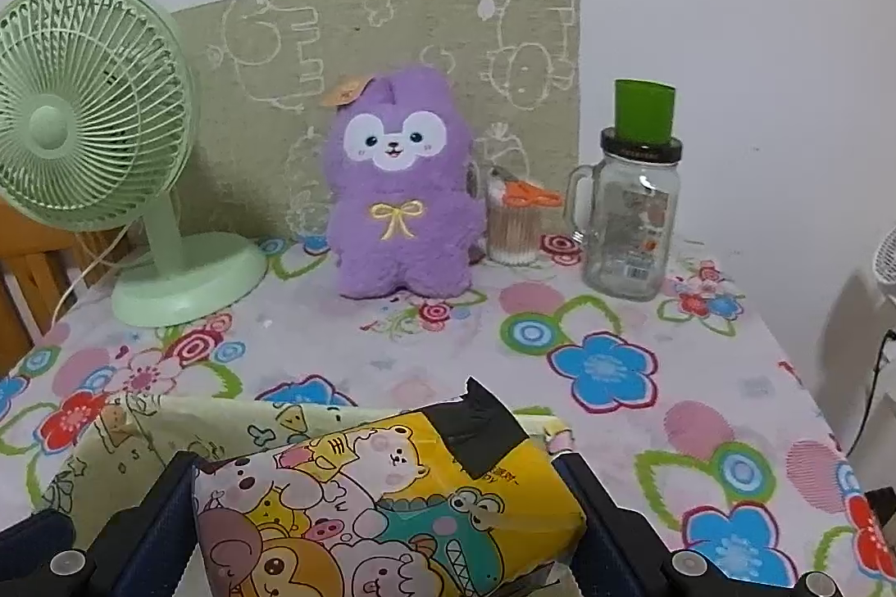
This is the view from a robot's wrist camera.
For which would a laser rangefinder at the camera measure a longer light flight time: the yellow cartoon tissue pack or the green desk fan?
(A) the green desk fan (B) the yellow cartoon tissue pack
A
Want the green desk fan closer to the image centre? Push it from which side, left or right?
(A) left (B) right
A
If a portrait-mode effect kept the foreground crisp and blurred the background, which of the yellow cartoon tissue pack or the purple plush rabbit would end up blurrier?
(A) the yellow cartoon tissue pack (B) the purple plush rabbit
B
If I drag the green desk fan straight toward the yellow cartoon tissue pack, which way does it move in the image, right or left?
(A) right (B) left
A
Which should you avoid if you want the smaller object, the purple plush rabbit or the yellow cartoon tissue pack?
(A) the yellow cartoon tissue pack (B) the purple plush rabbit
B
